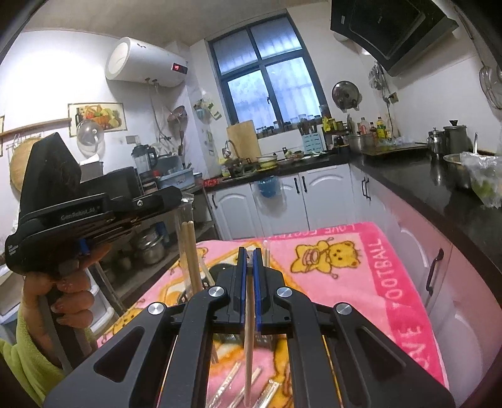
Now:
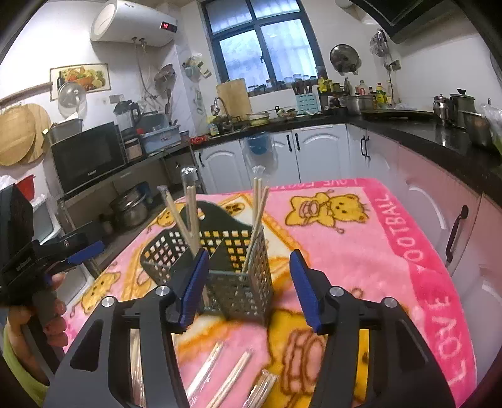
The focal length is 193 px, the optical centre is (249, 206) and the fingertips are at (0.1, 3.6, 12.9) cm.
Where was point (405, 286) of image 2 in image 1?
[382, 319]
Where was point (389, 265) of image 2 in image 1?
[370, 303]
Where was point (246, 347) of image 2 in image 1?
[258, 364]
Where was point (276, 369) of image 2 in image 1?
[279, 379]
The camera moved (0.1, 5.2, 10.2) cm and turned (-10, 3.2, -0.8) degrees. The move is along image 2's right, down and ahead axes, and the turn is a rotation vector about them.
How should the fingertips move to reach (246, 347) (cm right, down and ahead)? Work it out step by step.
Same point in image 1: (258, 364)
Lens distortion: too large to triangulate
Depth by eye ≈ 20.4 cm
Right of the camera ≈ -0.3 cm
Down from the camera ≈ 18.6 cm
Offset = (right, down, depth) - fingertips = (-0.3, 18.6, 20.4) - (0.1, 3.6, 12.9) = (-0.4, 15.0, 7.5) cm
Between the fingers? no
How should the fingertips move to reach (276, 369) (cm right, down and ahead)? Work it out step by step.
Same point in image 1: (279, 379)
Lens distortion: too large to triangulate
Depth by eye ≈ 16.6 cm
Right of the camera ≈ 3.2 cm
Down from the camera ≈ 19.5 cm
Offset = (right, down, depth) - fingertips = (3.2, 19.5, 16.6) - (0.1, 3.6, 12.9) = (3.1, 15.9, 3.7) cm
Between the fingers? no
